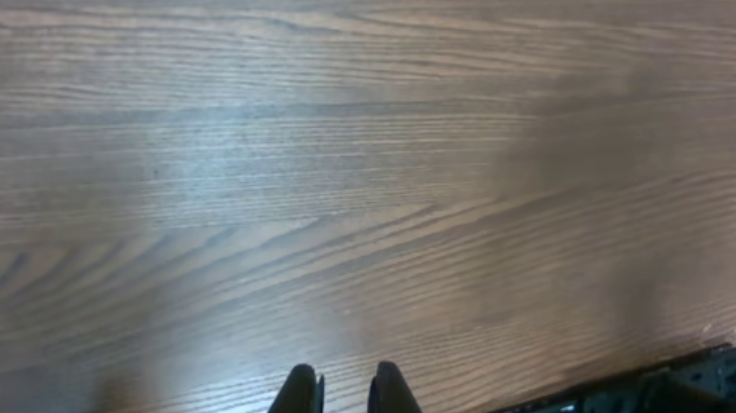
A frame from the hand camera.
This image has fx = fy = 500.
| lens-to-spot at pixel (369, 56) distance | 422 mm |
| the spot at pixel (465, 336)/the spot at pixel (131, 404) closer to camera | the spot at pixel (131, 404) |
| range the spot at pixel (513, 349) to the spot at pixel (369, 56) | 307 mm |
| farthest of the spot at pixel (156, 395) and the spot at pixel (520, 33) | the spot at pixel (520, 33) |
